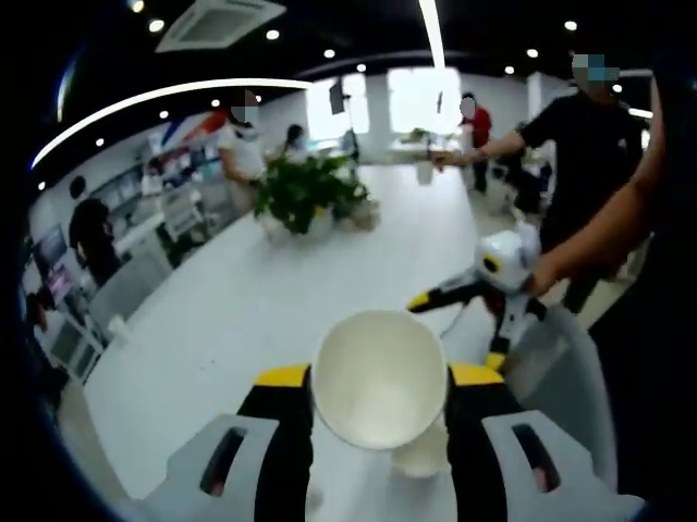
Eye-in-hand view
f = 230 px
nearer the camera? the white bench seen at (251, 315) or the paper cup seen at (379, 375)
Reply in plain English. Should be the paper cup.
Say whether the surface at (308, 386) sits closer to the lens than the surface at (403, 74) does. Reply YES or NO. YES
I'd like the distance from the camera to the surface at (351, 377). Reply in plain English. 4.2 in, roughly.
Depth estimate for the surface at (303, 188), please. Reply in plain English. The camera is 25.2 in from the surface at (303, 188).
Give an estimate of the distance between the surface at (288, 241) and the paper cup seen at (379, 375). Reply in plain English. It's about 32.2 in.
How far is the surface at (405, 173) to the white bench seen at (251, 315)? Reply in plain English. Close to 57.2 in.
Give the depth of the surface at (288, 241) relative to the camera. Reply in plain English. I'd estimate 33.2 in.
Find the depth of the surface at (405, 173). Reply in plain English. About 63.0 in from the camera.
